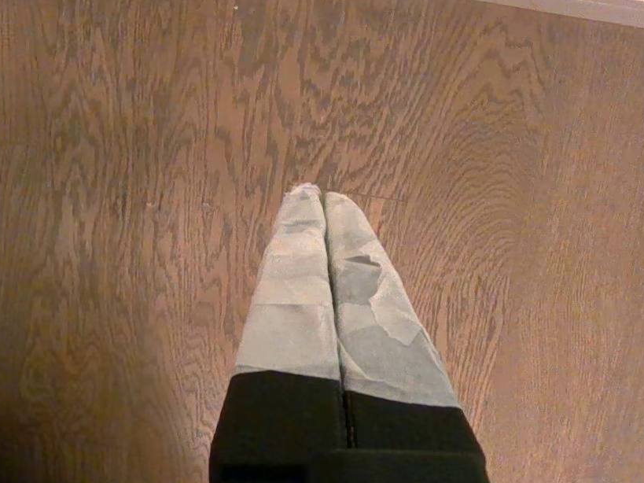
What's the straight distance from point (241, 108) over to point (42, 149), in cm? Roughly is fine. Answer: 21 centimeters
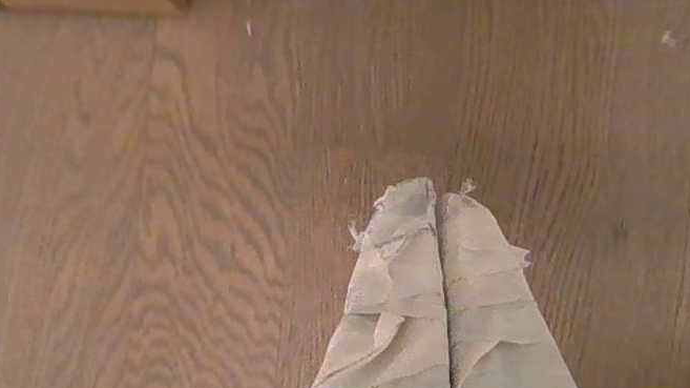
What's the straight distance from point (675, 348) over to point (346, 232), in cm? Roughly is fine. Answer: 29 centimeters
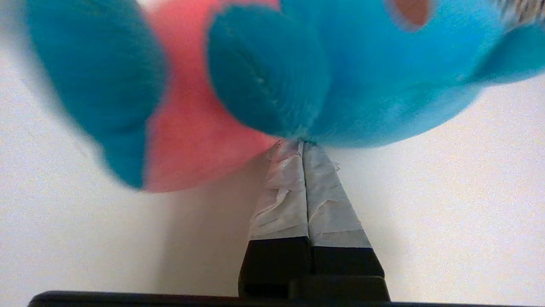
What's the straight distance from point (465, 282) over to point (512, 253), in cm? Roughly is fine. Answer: 5 centimeters
